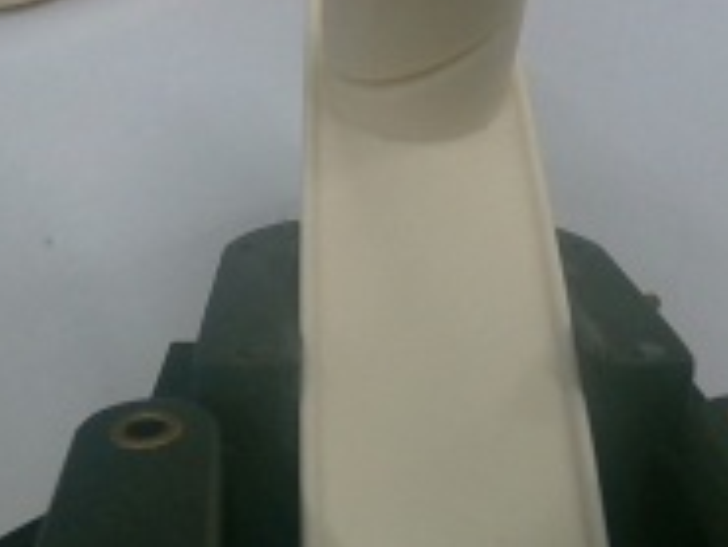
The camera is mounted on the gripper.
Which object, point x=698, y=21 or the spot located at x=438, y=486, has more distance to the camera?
point x=698, y=21
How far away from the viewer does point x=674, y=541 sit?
7.6 centimetres
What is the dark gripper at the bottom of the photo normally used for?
grasping objects
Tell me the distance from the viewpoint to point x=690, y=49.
25.6 centimetres
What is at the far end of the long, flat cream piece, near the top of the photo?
a rounded, cylinder-like cream part
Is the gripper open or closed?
The gripper is at least partly open, with its jaws apart.
